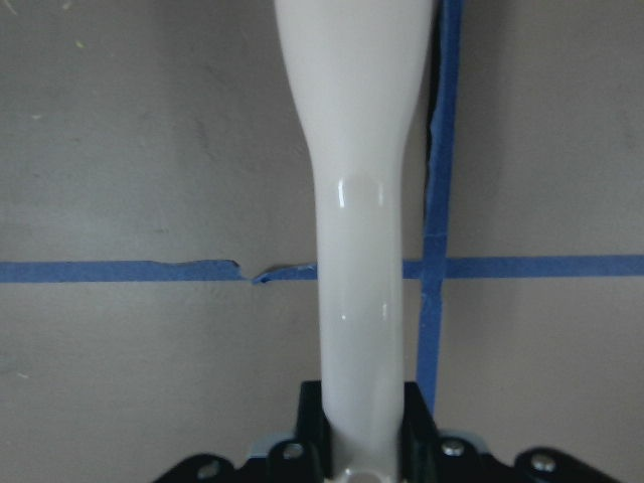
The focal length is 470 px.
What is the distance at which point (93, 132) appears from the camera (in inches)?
7.17

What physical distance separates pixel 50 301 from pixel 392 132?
175 millimetres

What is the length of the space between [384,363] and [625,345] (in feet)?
0.48

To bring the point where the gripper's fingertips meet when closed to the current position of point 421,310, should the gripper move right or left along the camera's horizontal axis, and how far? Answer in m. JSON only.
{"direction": "right", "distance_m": 0.031}

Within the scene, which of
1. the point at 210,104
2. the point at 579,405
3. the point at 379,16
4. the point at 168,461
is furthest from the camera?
the point at 168,461

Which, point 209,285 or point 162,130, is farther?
point 209,285

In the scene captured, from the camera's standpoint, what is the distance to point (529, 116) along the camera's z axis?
175mm

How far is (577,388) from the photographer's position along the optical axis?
0.732ft

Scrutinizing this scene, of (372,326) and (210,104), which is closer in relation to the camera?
(372,326)

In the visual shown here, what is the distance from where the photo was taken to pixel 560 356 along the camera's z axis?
8.51 inches

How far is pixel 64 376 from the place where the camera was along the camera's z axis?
0.748 ft

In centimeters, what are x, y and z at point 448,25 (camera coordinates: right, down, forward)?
(4.3, -7.6, 16.2)

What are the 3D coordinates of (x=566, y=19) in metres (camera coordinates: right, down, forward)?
(0.085, -0.078, 0.162)

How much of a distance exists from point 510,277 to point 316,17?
0.14 metres

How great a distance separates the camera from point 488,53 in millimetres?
167

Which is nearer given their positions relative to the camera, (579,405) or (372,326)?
(372,326)

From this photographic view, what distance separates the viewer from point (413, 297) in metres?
0.20

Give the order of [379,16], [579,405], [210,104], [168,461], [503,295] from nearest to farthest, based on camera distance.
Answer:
[379,16] → [210,104] → [503,295] → [579,405] → [168,461]

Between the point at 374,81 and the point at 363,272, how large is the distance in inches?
1.99

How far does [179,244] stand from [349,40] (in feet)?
0.39

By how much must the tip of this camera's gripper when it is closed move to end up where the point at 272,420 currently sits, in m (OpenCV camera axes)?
(-0.038, 0.031, 0.075)

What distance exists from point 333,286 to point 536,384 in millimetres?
146

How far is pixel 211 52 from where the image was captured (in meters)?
0.17

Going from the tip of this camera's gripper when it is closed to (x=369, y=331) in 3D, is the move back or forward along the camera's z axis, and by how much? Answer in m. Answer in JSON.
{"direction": "back", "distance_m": 0.032}

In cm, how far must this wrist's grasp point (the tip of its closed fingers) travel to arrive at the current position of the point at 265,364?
7.4

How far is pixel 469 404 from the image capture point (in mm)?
228

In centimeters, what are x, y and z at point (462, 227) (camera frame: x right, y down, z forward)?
(5.7, -0.6, 19.3)
